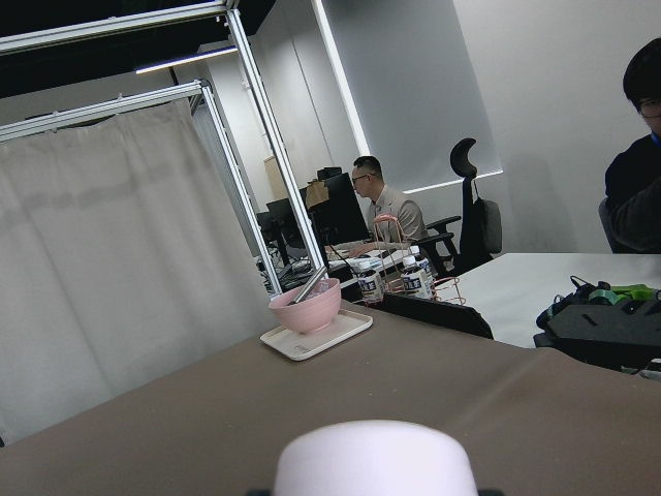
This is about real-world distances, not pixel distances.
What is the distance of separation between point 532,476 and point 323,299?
746 millimetres

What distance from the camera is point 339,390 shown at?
2.798 ft

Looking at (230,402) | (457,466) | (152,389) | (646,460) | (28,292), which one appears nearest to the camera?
(457,466)

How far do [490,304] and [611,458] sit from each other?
834 millimetres

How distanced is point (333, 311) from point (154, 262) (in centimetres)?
95.1

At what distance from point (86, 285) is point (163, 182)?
48.6 centimetres

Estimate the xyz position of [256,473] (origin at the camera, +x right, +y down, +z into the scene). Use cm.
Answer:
(-10.7, 32.2, 67.7)

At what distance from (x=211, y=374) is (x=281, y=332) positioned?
0.731 feet

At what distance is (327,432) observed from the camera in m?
0.133

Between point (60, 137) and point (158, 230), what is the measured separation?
0.489 meters

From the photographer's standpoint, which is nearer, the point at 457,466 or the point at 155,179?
the point at 457,466

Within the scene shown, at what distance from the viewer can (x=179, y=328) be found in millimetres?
1877

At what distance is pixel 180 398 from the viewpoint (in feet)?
3.580

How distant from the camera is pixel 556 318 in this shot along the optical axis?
79.2cm

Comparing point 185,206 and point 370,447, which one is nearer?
point 370,447

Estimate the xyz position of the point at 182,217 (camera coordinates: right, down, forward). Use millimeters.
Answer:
(-599, -116, 1913)

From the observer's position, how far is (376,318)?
117.6 centimetres

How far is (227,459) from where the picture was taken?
0.744 meters

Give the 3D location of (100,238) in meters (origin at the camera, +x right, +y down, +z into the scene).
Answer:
(-0.873, -0.031, 1.805)

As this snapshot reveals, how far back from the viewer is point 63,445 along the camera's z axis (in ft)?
3.416

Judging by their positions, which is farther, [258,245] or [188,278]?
[258,245]

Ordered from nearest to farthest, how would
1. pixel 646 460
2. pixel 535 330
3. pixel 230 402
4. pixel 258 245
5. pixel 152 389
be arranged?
pixel 646 460 < pixel 230 402 < pixel 535 330 < pixel 152 389 < pixel 258 245

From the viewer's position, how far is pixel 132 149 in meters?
1.863
